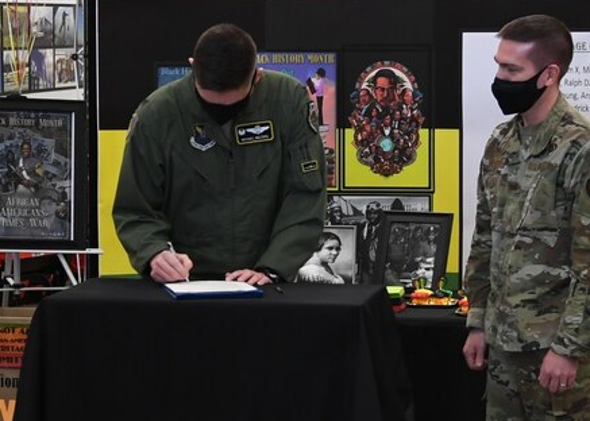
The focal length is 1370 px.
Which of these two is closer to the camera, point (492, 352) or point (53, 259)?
point (492, 352)

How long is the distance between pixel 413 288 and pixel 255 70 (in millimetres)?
1351

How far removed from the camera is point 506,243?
11.6ft

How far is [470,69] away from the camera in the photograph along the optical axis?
5483 mm

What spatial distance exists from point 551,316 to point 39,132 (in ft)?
8.32

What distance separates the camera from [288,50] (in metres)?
5.59

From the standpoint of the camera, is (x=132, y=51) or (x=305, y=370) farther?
(x=132, y=51)

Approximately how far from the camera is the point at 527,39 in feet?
11.4

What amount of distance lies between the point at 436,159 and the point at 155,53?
4.04 ft

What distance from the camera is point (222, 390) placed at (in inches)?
127

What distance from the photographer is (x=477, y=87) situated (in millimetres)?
5479

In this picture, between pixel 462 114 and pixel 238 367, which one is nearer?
pixel 238 367

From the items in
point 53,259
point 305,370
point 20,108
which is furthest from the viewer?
point 53,259

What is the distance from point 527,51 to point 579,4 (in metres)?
2.08

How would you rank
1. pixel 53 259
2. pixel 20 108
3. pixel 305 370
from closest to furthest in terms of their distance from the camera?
pixel 305 370, pixel 20 108, pixel 53 259

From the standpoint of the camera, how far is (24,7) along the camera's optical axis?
12.0m

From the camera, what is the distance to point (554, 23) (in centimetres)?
350

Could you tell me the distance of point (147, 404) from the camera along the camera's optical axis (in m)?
3.26

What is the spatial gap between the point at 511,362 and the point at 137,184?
3.60 ft

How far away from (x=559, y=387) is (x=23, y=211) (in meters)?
2.58

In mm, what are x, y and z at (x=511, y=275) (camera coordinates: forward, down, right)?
(3491, 168, 554)

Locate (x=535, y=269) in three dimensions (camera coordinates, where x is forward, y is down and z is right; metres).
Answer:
(3.45, 0.15, 0.61)

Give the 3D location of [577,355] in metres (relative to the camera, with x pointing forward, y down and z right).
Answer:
(3.34, 0.36, 0.70)
